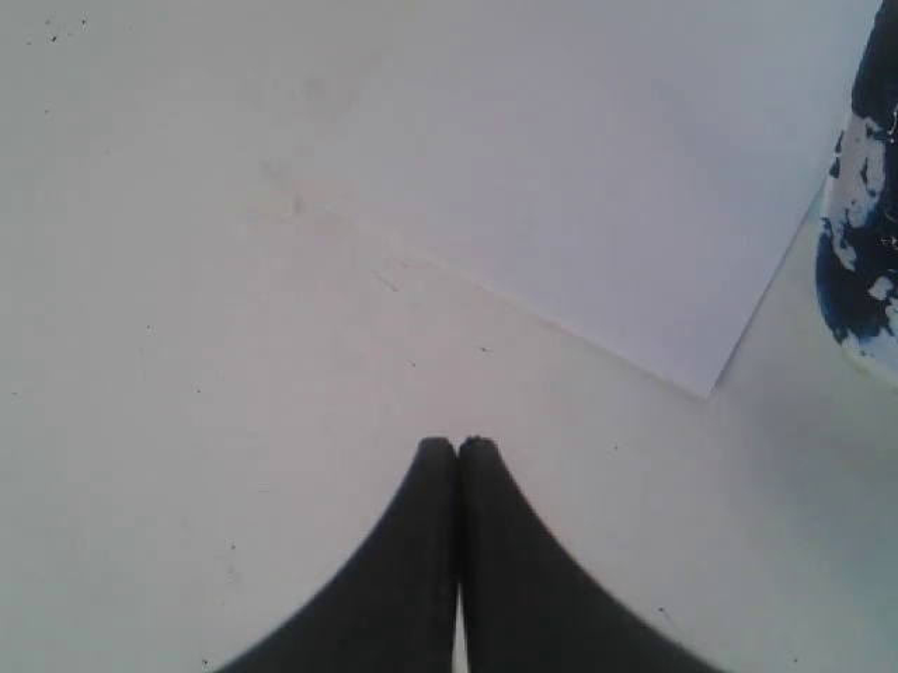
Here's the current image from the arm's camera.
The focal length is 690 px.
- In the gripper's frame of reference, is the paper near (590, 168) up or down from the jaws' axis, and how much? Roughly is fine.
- Roughly 2 cm up.
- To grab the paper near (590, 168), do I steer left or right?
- It's right for the paper near (590, 168).
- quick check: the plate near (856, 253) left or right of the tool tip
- My answer: right.
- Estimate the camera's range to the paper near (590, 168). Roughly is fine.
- About 31 cm.
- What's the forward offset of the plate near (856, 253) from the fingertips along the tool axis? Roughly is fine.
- 14 cm along the approach axis.
